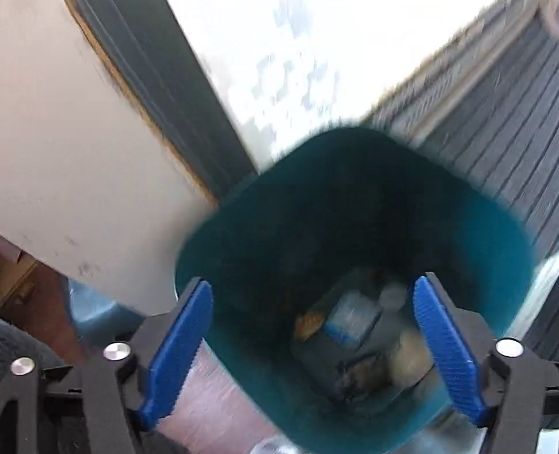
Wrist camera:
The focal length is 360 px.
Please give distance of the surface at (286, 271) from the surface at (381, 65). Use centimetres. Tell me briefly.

Between the surface at (286, 271) and the surface at (381, 65), the distance is 30.3 cm.

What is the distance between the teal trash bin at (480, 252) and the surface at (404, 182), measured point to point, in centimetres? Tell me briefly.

Going straight from the teal trash bin at (480, 252) to the surface at (404, 182) covers 9.7 cm.

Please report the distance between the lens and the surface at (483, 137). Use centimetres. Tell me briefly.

Relative to the camera, the surface at (483, 137) sits at a depth of 55.5 cm.

